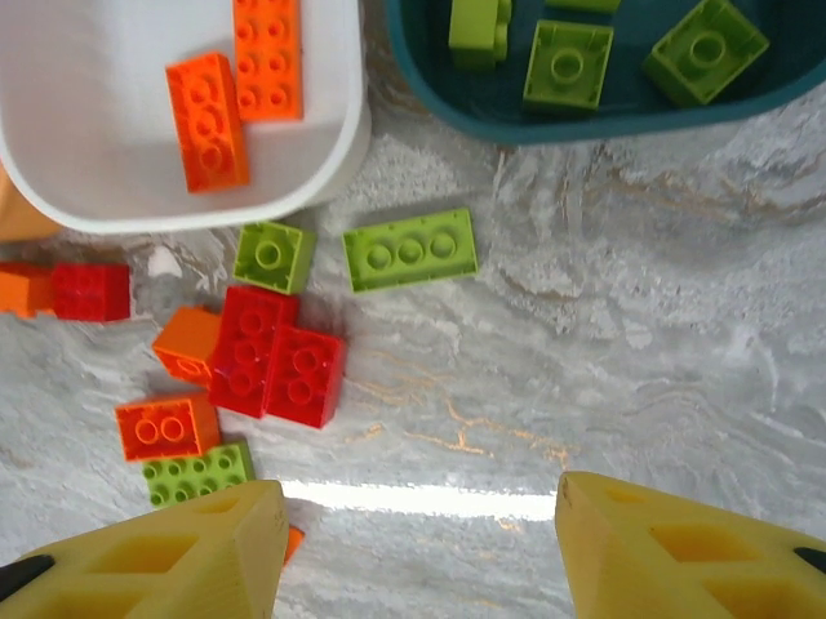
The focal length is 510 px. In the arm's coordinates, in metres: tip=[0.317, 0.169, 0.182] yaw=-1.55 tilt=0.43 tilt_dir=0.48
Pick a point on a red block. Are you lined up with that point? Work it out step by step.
Red block: at (256, 312)
Going straight down, the gripper lands at: (482, 359)
Error right in the image ≈ -0.109 m
Error up in the image ≈ 0.025 m
Image right, in the arm's axes = (cos(yaw), sin(yaw)) = (cos(-1.55), sin(-1.55)) = (0.021, -1.000)
Image up, in the arm's axes = (-sin(yaw), cos(yaw)) = (1.000, 0.021)
Move = error right · image right + error up · image up = -0.109 · (0.021, -1.000) + 0.025 · (1.000, 0.021) = (0.023, 0.110) m
New position = tip + move = (0.317, 0.169) + (0.023, 0.110) = (0.340, 0.279) m
Length of the move = √(0.023² + 0.110²) = 0.112 m
Lined up (within 0.02 m)? 0.112 ≥ 0.02, so no
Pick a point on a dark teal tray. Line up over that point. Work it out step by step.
Dark teal tray: at (480, 103)
Going straight down, the gripper lands at: (482, 359)
Error right in the image ≈ 0.002 m
Error up in the image ≈ 0.124 m
Image right, in the arm's axes = (cos(yaw), sin(yaw)) = (cos(-1.55), sin(-1.55)) = (0.021, -1.000)
Image up, in the arm's axes = (-sin(yaw), cos(yaw)) = (1.000, 0.021)
Move = error right · image right + error up · image up = 0.002 · (0.021, -1.000) + 0.124 · (1.000, 0.021) = (0.124, 0.001) m
New position = tip + move = (0.317, 0.169) + (0.124, 0.001) = (0.441, 0.170) m
Length of the move = √(0.124² + 0.001²) = 0.124 m
Already lined up (within 0.02 m)? 0.124 ≥ 0.02, so no
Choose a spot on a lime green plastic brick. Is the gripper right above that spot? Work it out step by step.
Lime green plastic brick: at (710, 48)
Going straight down, the gripper lands at: (482, 359)
Error right in the image ≈ 0.097 m
Error up in the image ≈ 0.133 m
Image right, in the arm's axes = (cos(yaw), sin(yaw)) = (cos(-1.55), sin(-1.55)) = (0.021, -1.000)
Image up, in the arm's axes = (-sin(yaw), cos(yaw)) = (1.000, 0.021)
Move = error right · image right + error up · image up = 0.097 · (0.021, -1.000) + 0.133 · (1.000, 0.021) = (0.135, -0.094) m
New position = tip + move = (0.317, 0.169) + (0.135, -0.094) = (0.452, 0.075) m
Length of the move = √(0.135² + (-0.094)²) = 0.165 m
Lined up (within 0.02 m)? 0.165 ≥ 0.02, so no
